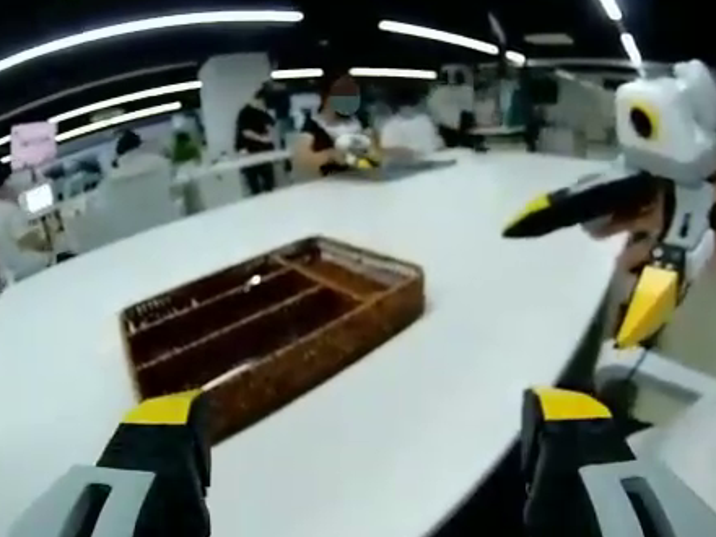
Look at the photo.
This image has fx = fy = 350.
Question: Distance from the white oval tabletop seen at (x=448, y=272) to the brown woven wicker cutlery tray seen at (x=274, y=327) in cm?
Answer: About 28.6 centimetres, straight-line.

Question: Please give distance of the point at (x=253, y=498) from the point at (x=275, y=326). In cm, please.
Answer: It's about 20.8 centimetres.

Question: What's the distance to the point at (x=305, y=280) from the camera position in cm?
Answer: The depth is 46.4 centimetres.

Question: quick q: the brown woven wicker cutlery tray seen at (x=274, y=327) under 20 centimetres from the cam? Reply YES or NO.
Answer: NO

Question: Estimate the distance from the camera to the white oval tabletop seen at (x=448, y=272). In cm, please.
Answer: Close to 52.9 centimetres.

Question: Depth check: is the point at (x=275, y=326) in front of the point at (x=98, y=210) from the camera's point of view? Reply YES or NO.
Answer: YES

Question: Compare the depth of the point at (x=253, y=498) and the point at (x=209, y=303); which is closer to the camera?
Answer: Going with the point at (x=253, y=498).

